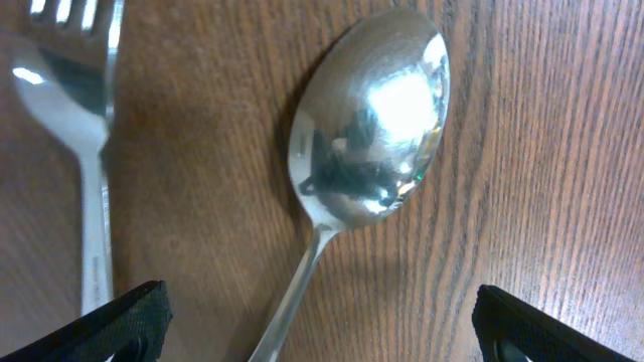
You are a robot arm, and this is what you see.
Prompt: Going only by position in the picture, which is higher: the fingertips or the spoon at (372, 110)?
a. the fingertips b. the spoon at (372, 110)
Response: b.

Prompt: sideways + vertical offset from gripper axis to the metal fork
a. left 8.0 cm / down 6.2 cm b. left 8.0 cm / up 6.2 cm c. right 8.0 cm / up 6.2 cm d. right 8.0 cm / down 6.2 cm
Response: b.

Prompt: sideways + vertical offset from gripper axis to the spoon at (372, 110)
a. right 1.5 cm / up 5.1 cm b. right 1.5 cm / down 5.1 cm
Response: a.

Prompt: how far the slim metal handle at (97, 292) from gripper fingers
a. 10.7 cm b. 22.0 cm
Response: a.

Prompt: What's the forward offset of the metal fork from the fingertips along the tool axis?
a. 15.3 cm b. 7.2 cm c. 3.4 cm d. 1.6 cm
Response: c.

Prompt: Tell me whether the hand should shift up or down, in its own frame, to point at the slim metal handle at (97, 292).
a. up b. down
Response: b.

